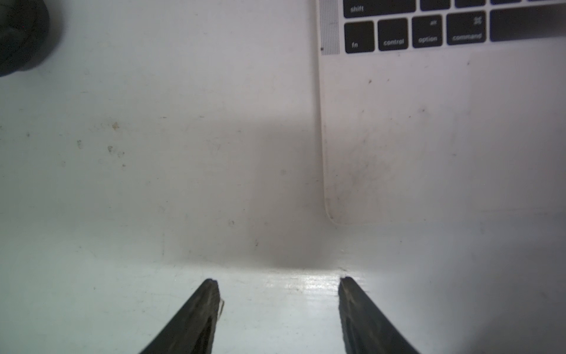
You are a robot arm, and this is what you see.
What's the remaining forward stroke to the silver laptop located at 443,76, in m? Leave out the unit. 0.062
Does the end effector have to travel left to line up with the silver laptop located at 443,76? No
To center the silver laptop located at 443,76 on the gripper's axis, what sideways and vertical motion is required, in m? right by 0.093, up by 0.083
